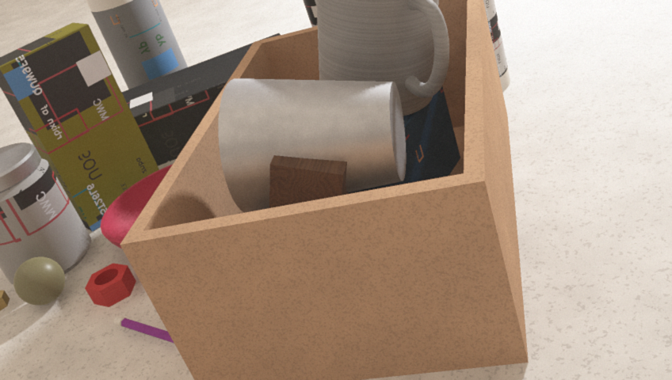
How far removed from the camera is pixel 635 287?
0.432 metres

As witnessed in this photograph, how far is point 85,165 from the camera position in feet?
2.268

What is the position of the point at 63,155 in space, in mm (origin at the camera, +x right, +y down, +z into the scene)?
(-248, -31, 676)

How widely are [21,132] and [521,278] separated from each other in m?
0.821

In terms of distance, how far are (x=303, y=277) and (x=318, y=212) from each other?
0.145ft

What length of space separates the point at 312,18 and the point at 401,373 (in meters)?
0.441

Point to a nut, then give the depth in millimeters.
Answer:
(110,285), 581 millimeters

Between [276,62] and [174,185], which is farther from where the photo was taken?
[276,62]

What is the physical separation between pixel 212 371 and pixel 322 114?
170mm

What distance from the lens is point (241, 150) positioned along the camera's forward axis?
441 mm

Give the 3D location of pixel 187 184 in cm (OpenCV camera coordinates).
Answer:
(-9.4, -0.3, 47.2)

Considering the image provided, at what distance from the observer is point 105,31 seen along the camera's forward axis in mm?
844

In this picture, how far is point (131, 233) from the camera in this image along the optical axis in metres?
0.415

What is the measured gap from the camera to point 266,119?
0.441 metres

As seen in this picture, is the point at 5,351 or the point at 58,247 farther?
the point at 58,247

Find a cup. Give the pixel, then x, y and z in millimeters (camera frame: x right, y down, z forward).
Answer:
(309, 132), at (-16, -34, 437)

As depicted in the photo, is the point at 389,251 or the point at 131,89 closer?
the point at 389,251

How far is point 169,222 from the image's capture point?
0.442 meters

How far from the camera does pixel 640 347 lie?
0.393 m
